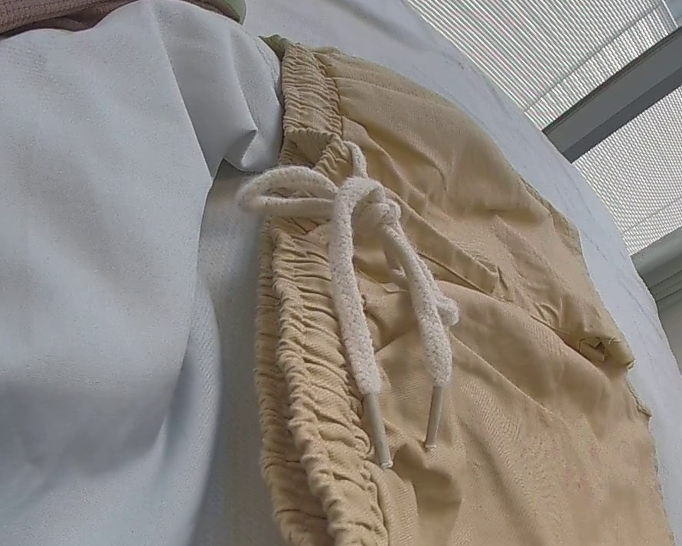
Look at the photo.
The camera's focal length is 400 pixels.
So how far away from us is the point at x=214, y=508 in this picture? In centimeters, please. Approximately 9 cm
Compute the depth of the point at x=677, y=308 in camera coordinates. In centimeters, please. Approximately 148 cm
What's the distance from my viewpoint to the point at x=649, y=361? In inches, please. Approximately 22 in
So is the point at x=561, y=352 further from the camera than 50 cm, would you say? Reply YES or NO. NO
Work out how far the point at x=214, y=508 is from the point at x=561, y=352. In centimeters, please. Approximately 23 cm
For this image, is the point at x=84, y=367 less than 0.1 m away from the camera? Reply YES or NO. YES
